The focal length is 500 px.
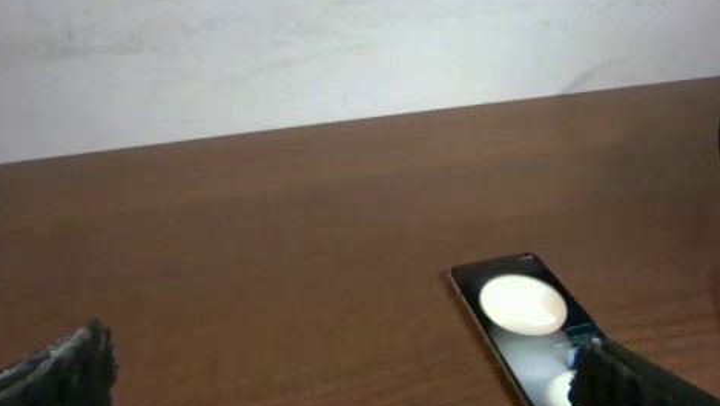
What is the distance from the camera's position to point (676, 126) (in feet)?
1.922

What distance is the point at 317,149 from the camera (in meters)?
0.564

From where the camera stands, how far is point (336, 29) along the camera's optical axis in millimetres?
572

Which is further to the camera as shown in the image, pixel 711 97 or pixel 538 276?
pixel 711 97

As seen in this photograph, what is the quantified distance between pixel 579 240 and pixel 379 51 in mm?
324

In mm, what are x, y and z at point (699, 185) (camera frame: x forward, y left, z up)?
(474, -322, 17)

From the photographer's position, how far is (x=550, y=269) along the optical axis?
0.378m

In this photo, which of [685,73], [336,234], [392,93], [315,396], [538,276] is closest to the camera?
[315,396]

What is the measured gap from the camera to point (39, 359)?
3.08 inches

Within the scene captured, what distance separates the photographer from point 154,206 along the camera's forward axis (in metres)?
0.473

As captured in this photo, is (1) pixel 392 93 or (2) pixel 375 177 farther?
(1) pixel 392 93

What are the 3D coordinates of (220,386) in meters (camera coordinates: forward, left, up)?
(0.298, 0.083, -0.109)

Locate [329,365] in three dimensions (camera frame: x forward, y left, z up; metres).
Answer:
(0.310, 0.019, -0.099)

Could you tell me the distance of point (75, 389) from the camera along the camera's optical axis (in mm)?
83

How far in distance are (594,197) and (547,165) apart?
6.9cm

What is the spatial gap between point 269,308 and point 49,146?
1.279 ft

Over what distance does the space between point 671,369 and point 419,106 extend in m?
0.427

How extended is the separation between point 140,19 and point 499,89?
44.5 cm

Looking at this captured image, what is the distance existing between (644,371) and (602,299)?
0.298 m

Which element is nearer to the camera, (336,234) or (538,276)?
(538,276)

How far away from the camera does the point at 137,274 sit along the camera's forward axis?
1.276ft

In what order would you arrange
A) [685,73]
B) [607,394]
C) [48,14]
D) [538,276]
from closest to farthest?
[607,394]
[538,276]
[48,14]
[685,73]

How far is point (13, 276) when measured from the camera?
39.2 centimetres
